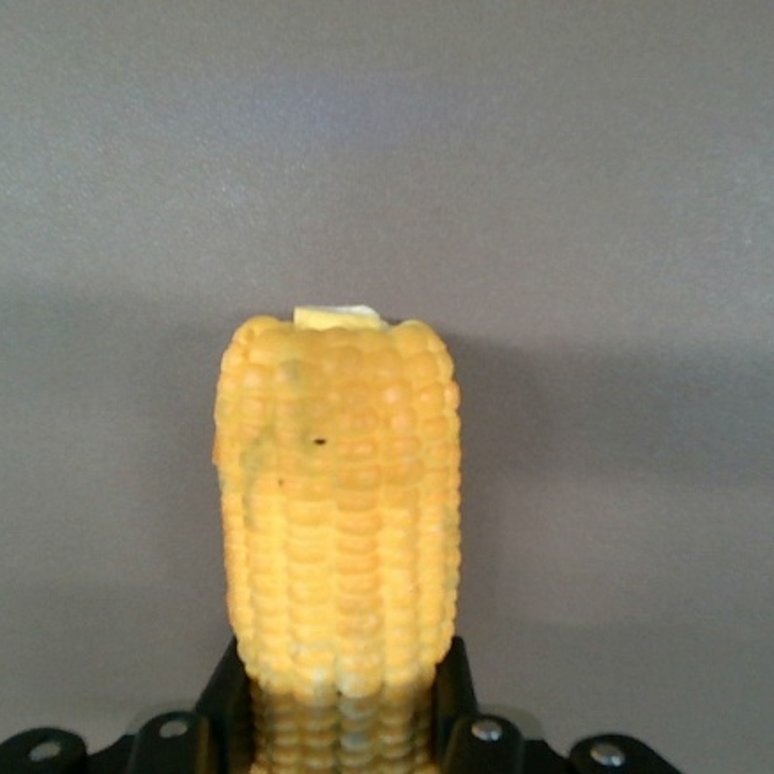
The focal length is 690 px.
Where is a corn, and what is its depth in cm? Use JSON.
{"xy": [334, 455], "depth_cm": 12.1}
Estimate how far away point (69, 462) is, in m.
0.165
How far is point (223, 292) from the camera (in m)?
0.156
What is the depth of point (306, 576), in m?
0.126
